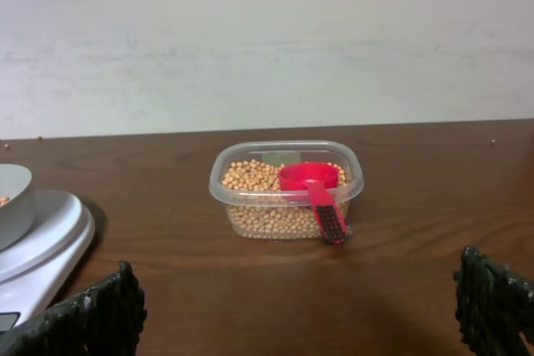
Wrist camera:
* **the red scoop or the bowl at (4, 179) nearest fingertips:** red scoop
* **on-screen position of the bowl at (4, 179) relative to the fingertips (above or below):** above
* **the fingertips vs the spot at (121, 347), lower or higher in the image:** higher
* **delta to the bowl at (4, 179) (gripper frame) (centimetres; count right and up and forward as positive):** (-31, -7, 23)
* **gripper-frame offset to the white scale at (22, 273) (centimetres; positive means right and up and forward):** (-24, -13, 15)
